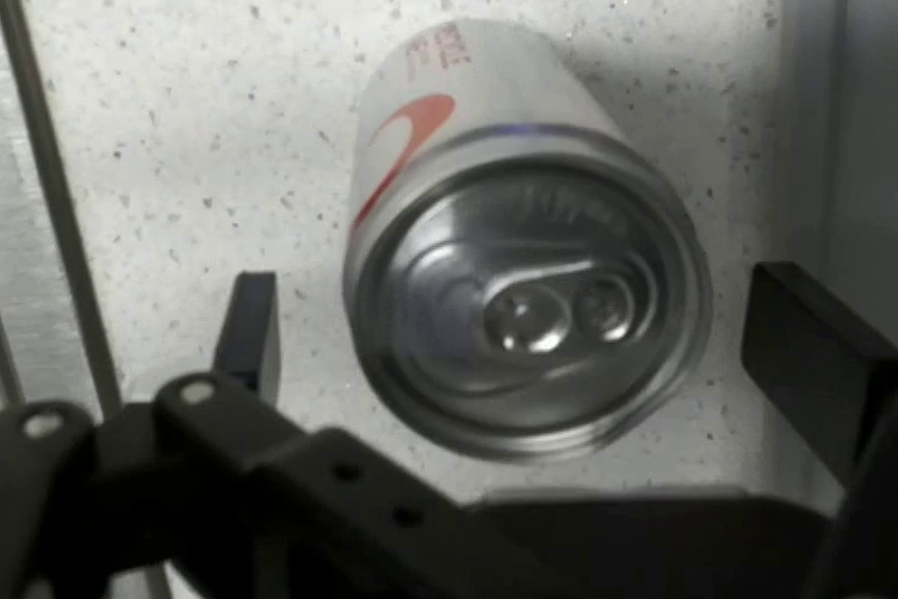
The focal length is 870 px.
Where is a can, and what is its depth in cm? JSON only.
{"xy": [528, 286], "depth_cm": 12.9}
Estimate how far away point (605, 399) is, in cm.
13.6
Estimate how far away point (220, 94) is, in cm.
22.7
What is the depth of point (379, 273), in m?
0.130
